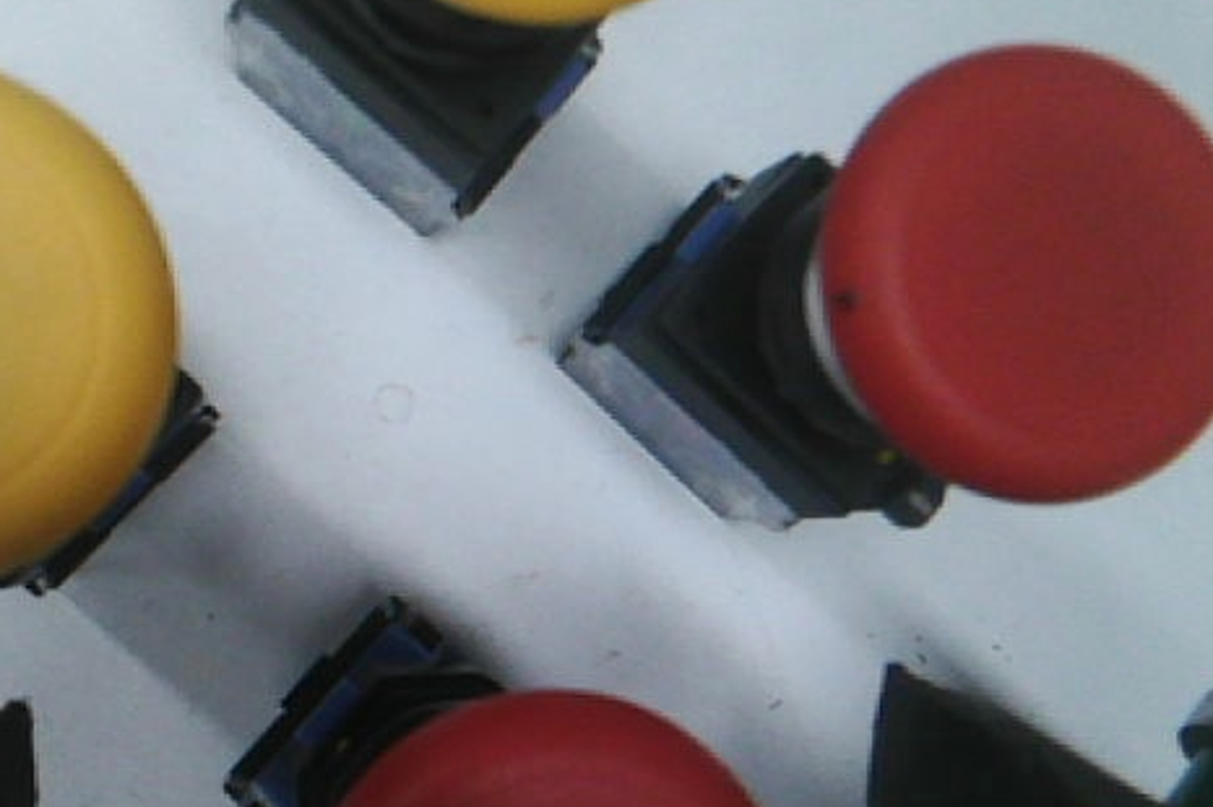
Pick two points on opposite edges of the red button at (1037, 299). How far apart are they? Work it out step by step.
Actual span ≈ 3.7 cm
Endpoints: (1037, 48), (1037, 498)
Span in pixels = 498 − 48 = 450 px
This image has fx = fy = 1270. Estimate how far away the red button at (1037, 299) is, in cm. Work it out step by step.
Distance = focal length × actual span / span in pixels = 1270 × 3.7 / 450 = 10.4 cm
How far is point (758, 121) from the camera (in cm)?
18.0
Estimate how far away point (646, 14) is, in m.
0.177
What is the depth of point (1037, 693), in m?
0.185
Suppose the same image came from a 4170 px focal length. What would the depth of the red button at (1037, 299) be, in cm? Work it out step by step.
Distance = focal length × actual span / span in pixels = 4170 × 3.7 / 450 = 34.3 cm
